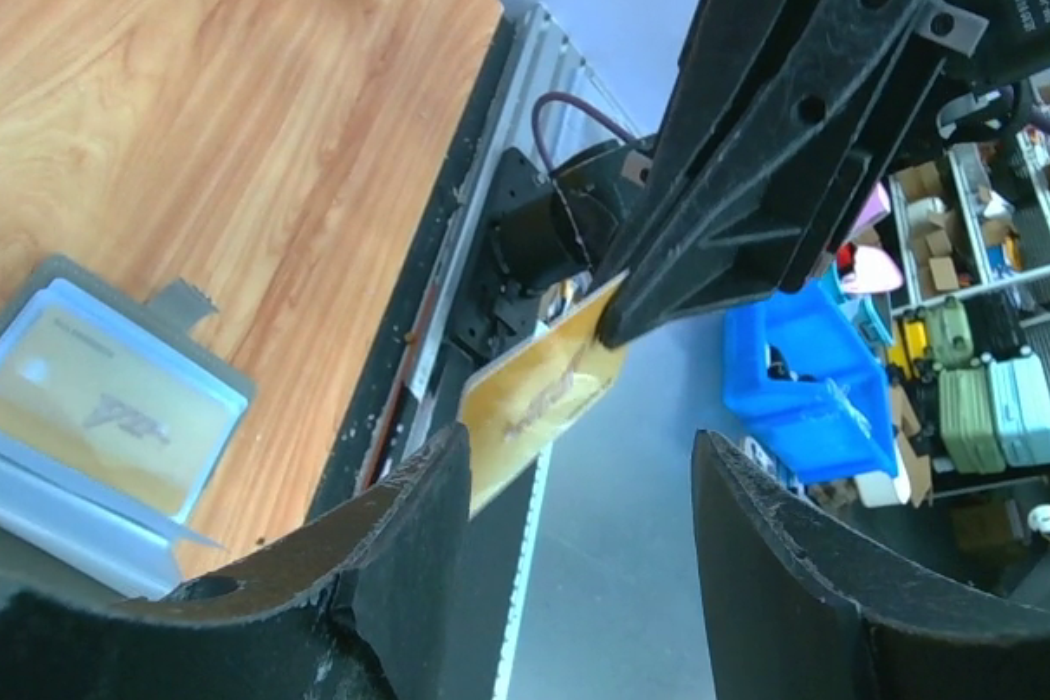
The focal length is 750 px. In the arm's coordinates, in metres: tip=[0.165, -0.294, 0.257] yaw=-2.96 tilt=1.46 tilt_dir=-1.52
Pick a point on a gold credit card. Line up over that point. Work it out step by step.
Gold credit card: pixel (534, 390)
Spot straight below the gripper: (88, 592)
Gap right in the image: about 0.012 m
Gap up in the image: about 0.023 m
Image right, in the arm's axes = (cos(yaw), sin(yaw)) = (cos(-2.96), sin(-2.96)) = (-0.984, -0.181)
Image up, in the arm's axes = (-sin(yaw), cos(yaw)) = (0.181, -0.984)
Move = gap right * image right + gap up * image up = 0.012 * (-0.984, -0.181) + 0.023 * (0.181, -0.984) = (-0.008, -0.025) m
Goal = tip + move = (0.165, -0.294) + (-0.008, -0.025) = (0.157, -0.319) m
Distance to move = sqrt((-0.008)^2 + (-0.025)^2) = 0.026 m
Lined up before the move (within 0.02 m)? 0.026 >= 0.02, so no
